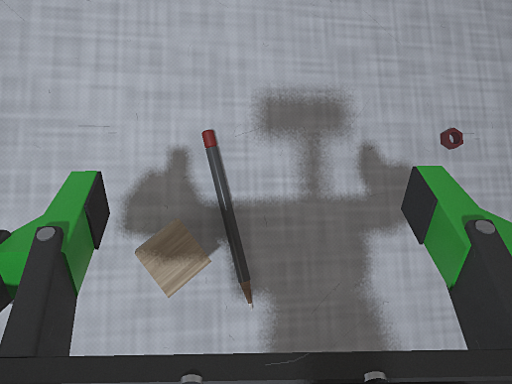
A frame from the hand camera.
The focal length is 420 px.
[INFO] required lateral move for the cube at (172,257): left
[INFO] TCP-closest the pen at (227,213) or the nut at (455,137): pen
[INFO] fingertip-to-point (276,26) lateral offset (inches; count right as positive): 1.0
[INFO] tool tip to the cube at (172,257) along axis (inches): 1.7
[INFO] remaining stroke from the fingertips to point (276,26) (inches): 6.9
